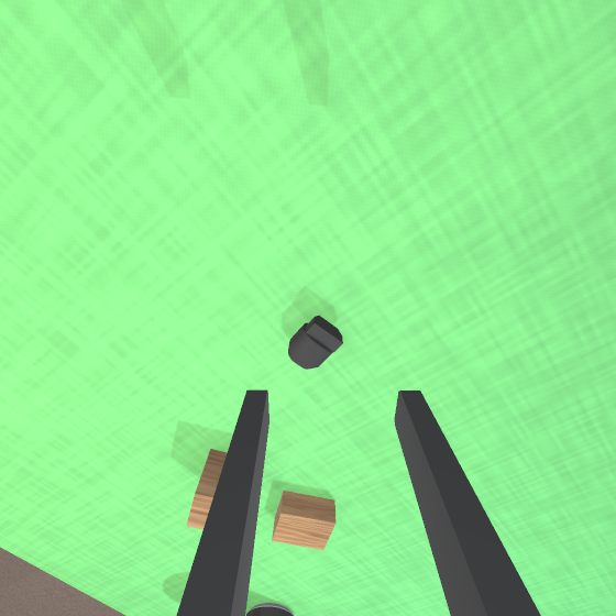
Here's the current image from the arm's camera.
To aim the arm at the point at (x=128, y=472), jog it 155 mm to the left and 160 mm down.
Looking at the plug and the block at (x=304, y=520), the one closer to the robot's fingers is the plug.
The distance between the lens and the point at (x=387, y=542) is 319 mm.
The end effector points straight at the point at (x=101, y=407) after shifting 159 mm to the left and 91 mm down.
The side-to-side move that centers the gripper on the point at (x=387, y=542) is 63 mm to the right.
